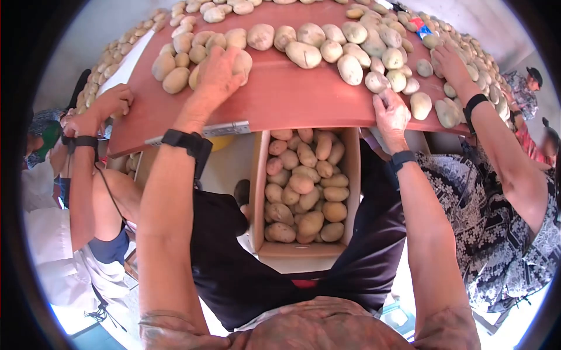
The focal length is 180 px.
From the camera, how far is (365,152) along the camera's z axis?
1.961ft

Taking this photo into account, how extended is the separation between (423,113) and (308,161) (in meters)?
0.354

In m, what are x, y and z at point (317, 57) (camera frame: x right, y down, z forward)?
(0.044, -0.261, 0.312)

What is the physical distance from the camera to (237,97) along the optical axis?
0.316m

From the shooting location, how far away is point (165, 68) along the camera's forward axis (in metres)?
0.253

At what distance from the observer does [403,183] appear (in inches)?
11.36

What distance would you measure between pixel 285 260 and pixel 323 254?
0.117m

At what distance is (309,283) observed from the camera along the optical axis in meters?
0.389

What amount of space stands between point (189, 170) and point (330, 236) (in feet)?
1.417

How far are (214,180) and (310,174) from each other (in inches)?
15.95

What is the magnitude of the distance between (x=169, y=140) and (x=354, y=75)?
0.355 meters

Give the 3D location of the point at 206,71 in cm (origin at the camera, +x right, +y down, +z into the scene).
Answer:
(-14.2, -17.3, 21.9)

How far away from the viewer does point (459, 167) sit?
0.329m

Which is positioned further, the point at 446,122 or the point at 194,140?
the point at 446,122

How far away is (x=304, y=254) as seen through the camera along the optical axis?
49.2 cm

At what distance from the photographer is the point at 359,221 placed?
43.7 centimetres

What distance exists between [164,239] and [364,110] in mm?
413

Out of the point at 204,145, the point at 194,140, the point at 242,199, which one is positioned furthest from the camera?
the point at 242,199

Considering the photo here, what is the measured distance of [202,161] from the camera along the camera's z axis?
264 millimetres

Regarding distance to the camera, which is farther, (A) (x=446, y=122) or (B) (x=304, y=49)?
(A) (x=446, y=122)

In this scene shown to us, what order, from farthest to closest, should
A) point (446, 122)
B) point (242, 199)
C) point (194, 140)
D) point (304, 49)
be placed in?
point (242, 199)
point (446, 122)
point (304, 49)
point (194, 140)

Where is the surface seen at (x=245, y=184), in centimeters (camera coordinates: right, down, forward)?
(-18.6, 1.3, 64.5)

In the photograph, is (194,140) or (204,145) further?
(204,145)
